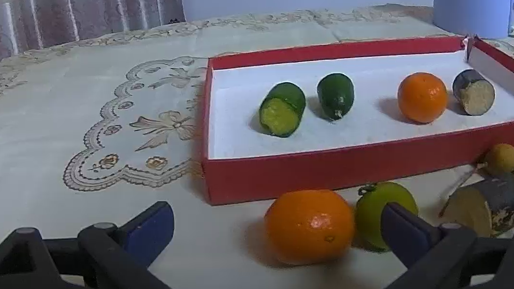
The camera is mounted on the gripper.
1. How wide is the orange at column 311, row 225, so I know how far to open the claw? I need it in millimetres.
41 mm
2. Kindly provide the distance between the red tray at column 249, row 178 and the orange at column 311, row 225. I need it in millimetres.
62 mm
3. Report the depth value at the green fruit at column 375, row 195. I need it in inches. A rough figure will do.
7 in
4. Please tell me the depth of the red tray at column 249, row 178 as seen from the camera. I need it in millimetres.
206 mm
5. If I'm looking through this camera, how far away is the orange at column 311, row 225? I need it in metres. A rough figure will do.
0.15 m
